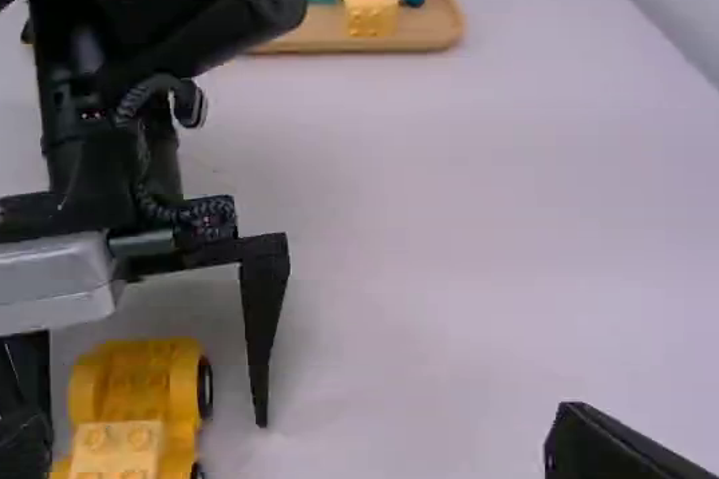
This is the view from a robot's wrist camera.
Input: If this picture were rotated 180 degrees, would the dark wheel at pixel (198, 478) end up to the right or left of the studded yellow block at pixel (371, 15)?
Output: right
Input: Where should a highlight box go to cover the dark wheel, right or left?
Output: left
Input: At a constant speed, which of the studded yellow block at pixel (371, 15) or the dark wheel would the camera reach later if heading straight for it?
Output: the studded yellow block
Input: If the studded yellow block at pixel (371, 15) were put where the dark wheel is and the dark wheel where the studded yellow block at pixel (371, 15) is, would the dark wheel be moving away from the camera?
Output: yes
